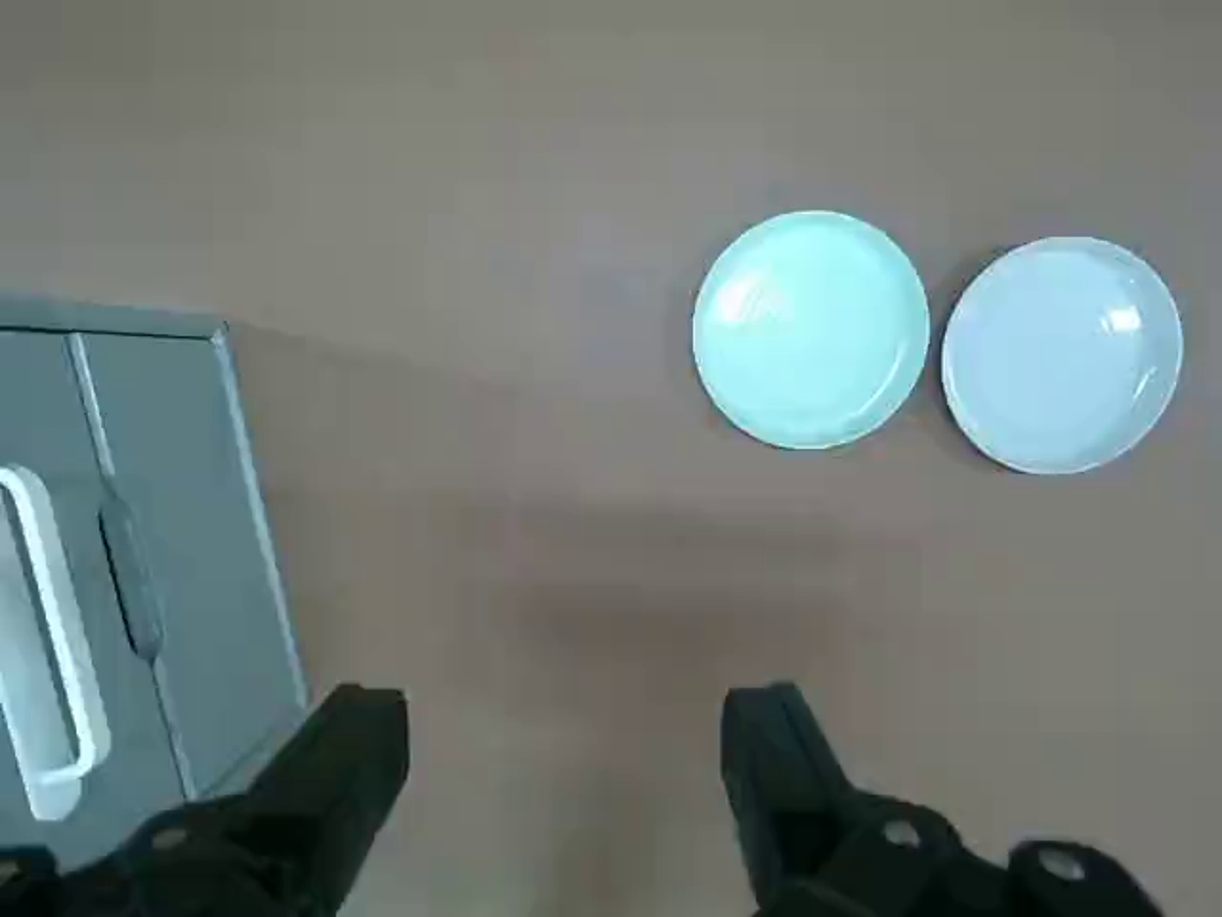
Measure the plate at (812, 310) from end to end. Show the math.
Actual size ~ 18.3 cm
Edges: (811, 213), (811, 447)
Apparent size = 447 - 213 = 234 px
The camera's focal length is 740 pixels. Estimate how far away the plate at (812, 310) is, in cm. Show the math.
Depth = focal length * actual size / apparent size = 740 * 18.3 / 234 = 57.9 cm
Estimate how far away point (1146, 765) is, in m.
0.63
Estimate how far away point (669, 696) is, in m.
0.64
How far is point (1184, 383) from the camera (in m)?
0.59
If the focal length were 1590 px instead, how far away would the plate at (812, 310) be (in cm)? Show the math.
Depth = focal length * actual size / apparent size = 1590 * 18.3 / 234 = 124.3 cm
